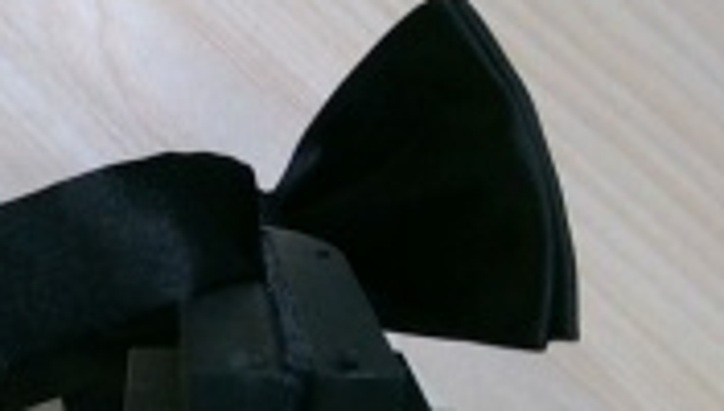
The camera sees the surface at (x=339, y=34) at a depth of 0.24 m.
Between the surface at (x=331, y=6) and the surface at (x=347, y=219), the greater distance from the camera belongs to the surface at (x=331, y=6).
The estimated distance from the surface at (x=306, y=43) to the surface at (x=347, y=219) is 0.09 m.
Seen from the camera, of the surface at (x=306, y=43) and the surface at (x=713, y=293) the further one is the surface at (x=713, y=293).
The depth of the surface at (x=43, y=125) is 0.20 m.
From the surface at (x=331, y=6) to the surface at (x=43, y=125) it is 0.08 m.
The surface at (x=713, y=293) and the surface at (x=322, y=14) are 0.13 m apart.
